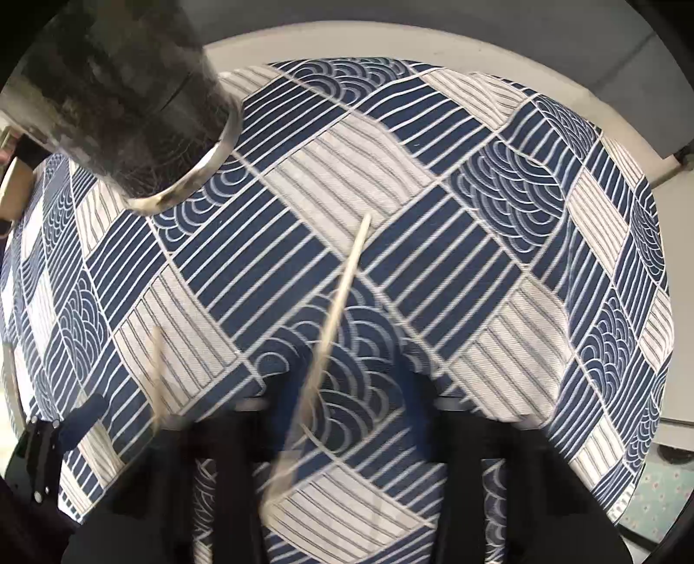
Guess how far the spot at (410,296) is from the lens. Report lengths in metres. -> 0.131 metres
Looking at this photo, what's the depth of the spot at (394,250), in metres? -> 0.135 metres
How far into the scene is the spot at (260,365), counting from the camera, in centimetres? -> 12.8 centimetres
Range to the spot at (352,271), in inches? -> 5.3 inches
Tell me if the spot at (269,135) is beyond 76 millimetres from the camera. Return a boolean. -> true
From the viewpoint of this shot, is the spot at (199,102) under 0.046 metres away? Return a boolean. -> false
